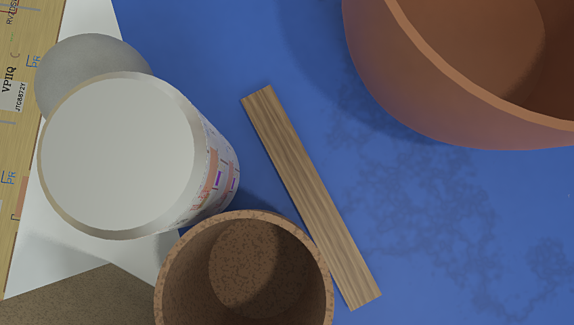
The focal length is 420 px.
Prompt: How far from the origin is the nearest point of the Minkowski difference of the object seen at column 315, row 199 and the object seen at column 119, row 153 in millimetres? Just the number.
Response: 19

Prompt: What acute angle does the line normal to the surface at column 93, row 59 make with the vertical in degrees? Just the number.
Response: 23

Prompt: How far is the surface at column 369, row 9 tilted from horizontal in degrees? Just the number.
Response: 90

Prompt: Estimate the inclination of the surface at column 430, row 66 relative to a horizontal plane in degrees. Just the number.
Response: 89

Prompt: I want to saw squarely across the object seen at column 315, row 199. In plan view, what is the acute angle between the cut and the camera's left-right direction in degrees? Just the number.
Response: 29

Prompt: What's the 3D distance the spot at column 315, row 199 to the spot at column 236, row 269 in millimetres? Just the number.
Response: 67

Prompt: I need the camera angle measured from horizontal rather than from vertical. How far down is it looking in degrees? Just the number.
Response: 85

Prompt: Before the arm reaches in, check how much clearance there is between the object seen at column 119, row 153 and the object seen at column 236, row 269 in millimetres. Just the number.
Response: 5

